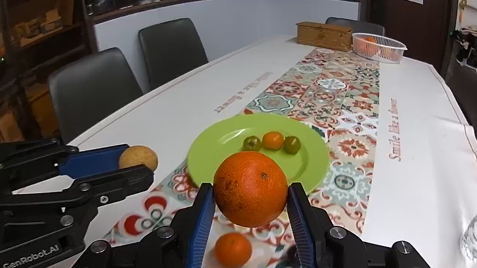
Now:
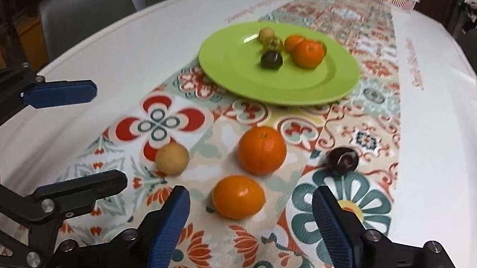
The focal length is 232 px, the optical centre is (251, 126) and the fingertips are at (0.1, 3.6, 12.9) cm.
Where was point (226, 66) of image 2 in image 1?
[210, 168]
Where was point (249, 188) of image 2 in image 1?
out of view
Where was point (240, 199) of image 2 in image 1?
out of view
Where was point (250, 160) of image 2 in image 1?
[224, 256]
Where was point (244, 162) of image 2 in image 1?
[219, 259]
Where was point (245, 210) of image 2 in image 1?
out of view
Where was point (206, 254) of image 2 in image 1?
out of view
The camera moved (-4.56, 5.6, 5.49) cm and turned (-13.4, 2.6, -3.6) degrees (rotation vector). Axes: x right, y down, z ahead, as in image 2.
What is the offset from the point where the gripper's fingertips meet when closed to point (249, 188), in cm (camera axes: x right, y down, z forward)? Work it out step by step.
Same point in image 1: out of view, so can't triangulate
Depth ≈ 15.6 cm
Right of the camera = (x − centre x) × depth ÷ focal length = (249 − 251) × 15.6 ÷ 232 = -0.1 cm
Down from the camera = (y − centre y) × depth ÷ focal length = (188 − 126) × 15.6 ÷ 232 = 4.2 cm
From the fingertips = (right, down, depth) − fingertips = (-0.1, 4.2, 15.6) − (0.1, 3.6, 12.9) = (-0.2, 0.6, 2.7) cm
If I closed now, would that point be between the fingertips? no
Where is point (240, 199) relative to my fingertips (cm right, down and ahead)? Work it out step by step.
Same point in image 1: out of view, so can't triangulate
Depth ≈ 15.2 cm
Right of the camera ≈ -0.8 cm
Down from the camera ≈ 5.0 cm
From the fingertips = (right, down, depth) − fingertips = (-0.8, 5.0, 15.2) − (0.1, 3.6, 12.9) = (-0.9, 1.4, 2.3) cm
If I closed now, would that point be between the fingertips? no
